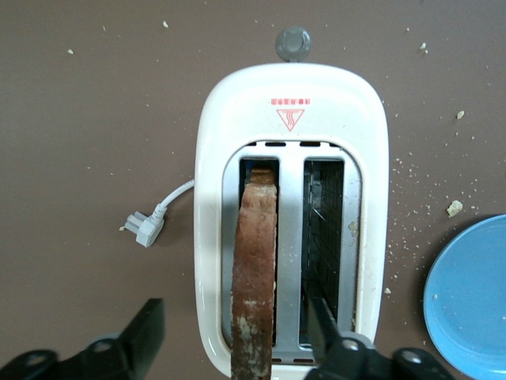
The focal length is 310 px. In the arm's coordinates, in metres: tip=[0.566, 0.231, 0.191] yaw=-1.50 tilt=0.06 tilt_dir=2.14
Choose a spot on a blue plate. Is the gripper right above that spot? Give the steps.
Blue plate: pixel (464, 296)
Spot straight below the gripper: (236, 309)
Gap right in the image ≈ 0.242 m
Gap up in the image ≈ -0.084 m (measured parallel to the ground, though from here the point appears above the landing spot)
Image right, in the arm's axes = (cos(yaw), sin(yaw)) = (cos(-1.50), sin(-1.50)) = (0.071, -0.997)
Image up, in the arm's axes = (-sin(yaw), cos(yaw)) = (0.997, 0.071)
Move = gap right × image right + gap up × image up = 0.242 × (0.071, -0.997) + (-0.084) × (0.997, 0.071) = (-0.067, -0.247) m
New position = tip + move = (0.566, 0.231) + (-0.067, -0.247) = (0.499, -0.016) m
Length of the move = √((-0.067)² + (-0.247)²) = 0.256 m
Lined up (within 0.02 m)? 0.256 ≥ 0.02, so no
